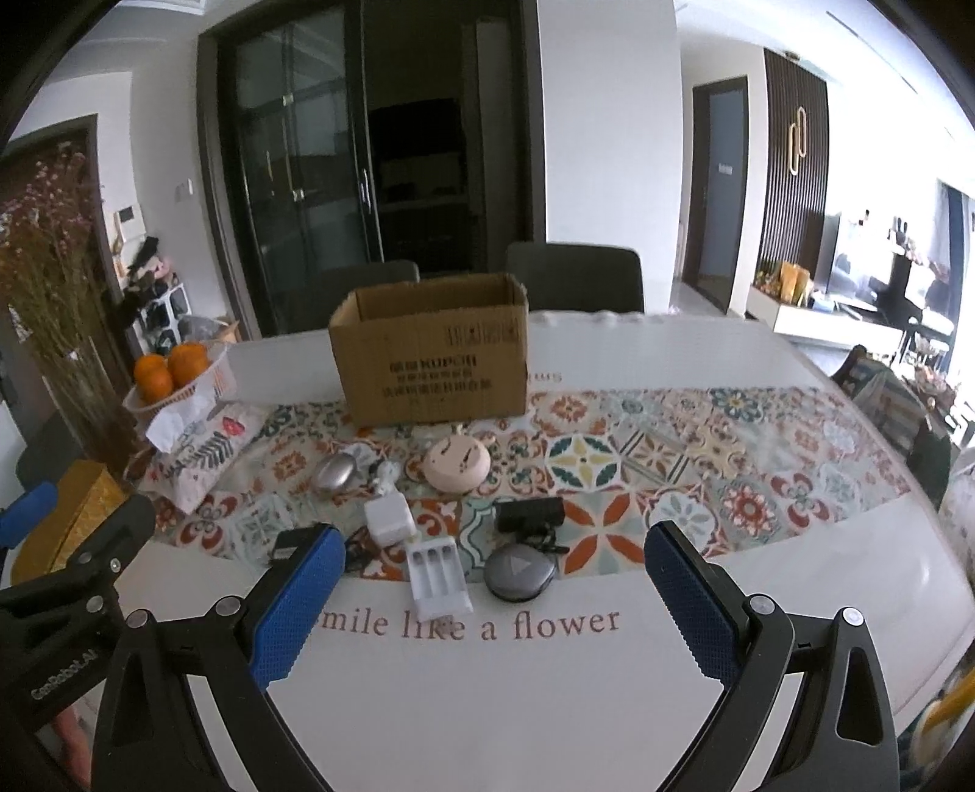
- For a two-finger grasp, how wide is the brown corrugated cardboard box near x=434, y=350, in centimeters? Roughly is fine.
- 23 centimeters
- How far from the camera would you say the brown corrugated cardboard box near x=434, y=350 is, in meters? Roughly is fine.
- 0.42 meters
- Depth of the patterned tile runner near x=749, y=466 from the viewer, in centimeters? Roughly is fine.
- 39 centimeters
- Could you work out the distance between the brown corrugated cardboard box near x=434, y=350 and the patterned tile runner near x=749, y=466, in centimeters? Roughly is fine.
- 41 centimeters
